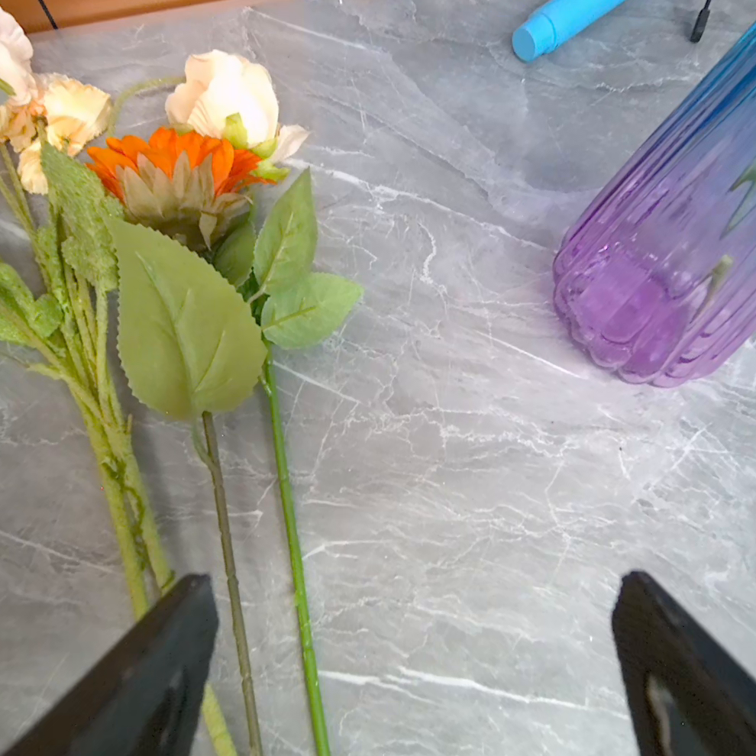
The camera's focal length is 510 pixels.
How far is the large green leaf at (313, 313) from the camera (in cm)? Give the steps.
Actual size ≈ 3.1 cm
Edges: (298, 282), (326, 337)
Size in the image = √((326 - 298)² + (337 - 282)²) = 62 px
Distance from the camera = focal length · actual size / size in the image = 510 · 3.1 / 62 = 25.5 cm
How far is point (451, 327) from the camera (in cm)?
30.1
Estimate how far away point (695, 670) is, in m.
0.075
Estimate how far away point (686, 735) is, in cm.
8.0
